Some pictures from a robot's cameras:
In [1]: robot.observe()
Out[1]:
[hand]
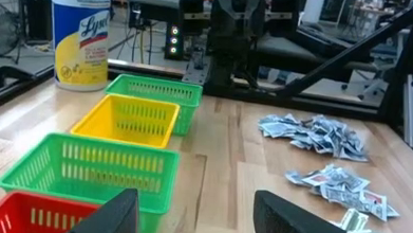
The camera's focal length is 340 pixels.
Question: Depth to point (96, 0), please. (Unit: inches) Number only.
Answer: 24.0

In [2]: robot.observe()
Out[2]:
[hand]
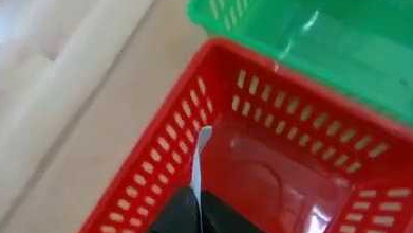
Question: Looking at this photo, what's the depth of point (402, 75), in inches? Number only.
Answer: 8.4

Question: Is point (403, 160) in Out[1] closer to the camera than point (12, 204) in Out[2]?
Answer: no

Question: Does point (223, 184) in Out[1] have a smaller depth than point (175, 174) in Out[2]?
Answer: no

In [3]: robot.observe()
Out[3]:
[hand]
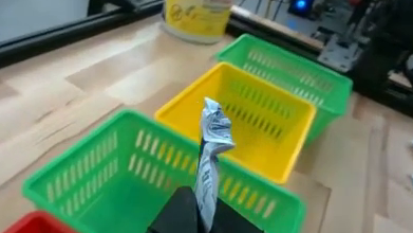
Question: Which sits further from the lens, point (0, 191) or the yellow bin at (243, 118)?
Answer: yellow bin at (243, 118)

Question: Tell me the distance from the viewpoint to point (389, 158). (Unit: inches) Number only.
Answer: 17.4

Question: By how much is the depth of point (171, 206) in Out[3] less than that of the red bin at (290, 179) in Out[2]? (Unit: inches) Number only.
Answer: 4.2

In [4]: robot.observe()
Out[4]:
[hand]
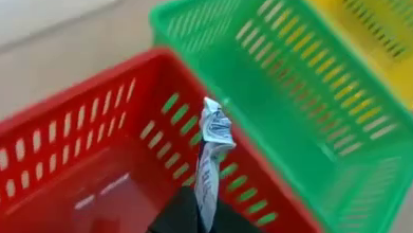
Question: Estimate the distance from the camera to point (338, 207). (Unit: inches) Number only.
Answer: 8.1

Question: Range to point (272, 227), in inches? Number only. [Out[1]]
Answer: 3.6

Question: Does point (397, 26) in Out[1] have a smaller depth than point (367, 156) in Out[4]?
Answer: no

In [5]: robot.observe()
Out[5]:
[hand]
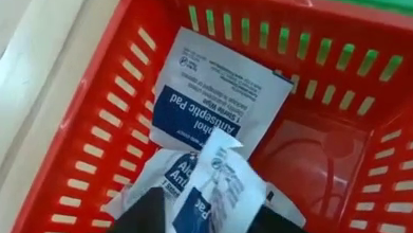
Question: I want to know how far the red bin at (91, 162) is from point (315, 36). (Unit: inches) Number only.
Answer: 3.6

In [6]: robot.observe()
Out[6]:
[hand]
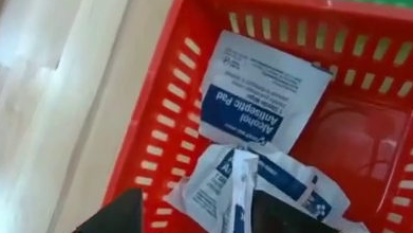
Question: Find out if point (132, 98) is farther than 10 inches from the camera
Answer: no

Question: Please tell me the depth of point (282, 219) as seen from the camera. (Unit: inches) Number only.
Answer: 3.3

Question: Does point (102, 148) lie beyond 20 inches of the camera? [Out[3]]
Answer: no

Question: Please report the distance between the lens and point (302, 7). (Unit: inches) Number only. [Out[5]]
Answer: 4.4

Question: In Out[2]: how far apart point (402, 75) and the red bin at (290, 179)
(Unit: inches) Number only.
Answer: 3.5

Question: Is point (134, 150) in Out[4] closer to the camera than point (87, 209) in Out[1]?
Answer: yes

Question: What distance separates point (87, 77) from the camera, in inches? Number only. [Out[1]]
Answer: 24.6

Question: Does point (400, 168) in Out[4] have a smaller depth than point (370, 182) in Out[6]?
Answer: no

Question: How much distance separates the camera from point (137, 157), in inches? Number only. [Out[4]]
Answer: 7.3

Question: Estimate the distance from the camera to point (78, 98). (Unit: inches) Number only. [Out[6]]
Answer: 8.5

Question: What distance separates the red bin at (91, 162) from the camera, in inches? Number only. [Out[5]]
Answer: 5.0

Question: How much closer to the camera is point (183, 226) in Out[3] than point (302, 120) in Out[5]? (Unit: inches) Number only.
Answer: 3.1

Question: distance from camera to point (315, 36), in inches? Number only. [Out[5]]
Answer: 4.7

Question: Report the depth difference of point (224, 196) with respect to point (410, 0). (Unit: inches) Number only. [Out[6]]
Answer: 1.3

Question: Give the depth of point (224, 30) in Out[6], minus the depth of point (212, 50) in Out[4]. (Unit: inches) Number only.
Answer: -3.6

